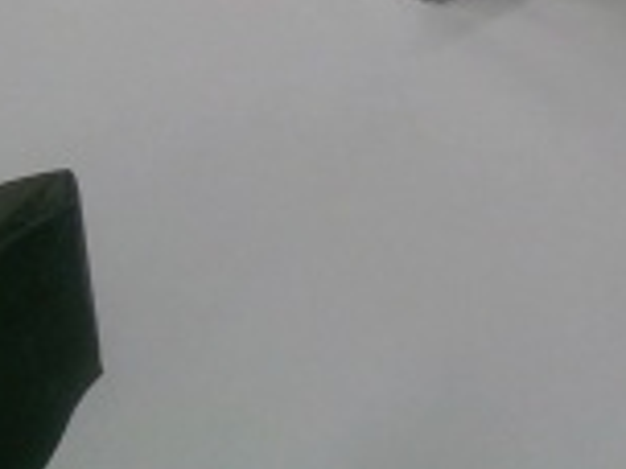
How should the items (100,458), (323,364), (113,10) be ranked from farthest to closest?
(113,10)
(323,364)
(100,458)

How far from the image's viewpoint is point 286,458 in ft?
0.654

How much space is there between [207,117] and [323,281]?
0.084m

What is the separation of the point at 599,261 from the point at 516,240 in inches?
0.97

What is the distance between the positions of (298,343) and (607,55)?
20.5 centimetres

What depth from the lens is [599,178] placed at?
28.7 centimetres

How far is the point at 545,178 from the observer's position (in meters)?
0.285

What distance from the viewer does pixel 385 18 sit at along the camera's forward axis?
1.193 ft

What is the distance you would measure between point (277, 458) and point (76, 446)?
0.137ft

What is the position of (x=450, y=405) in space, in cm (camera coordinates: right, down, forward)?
(3.3, 4.0, 21.2)

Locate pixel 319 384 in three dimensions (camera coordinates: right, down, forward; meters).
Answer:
(0.002, 0.035, 0.215)

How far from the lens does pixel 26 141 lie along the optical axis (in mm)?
282

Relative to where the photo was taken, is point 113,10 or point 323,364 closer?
point 323,364

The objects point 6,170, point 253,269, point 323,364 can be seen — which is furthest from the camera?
point 6,170

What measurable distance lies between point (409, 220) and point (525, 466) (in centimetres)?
8.7

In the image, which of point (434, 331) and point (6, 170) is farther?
point (6, 170)

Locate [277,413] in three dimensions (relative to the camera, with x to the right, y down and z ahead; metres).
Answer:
(-0.007, 0.040, 0.209)

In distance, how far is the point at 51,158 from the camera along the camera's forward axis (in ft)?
0.903

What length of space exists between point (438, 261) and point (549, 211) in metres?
0.045

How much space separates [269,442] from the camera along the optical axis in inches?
7.95

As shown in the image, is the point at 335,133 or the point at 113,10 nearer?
the point at 335,133

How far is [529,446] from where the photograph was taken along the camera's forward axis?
0.204m

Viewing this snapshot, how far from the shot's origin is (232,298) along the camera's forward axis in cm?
23.5
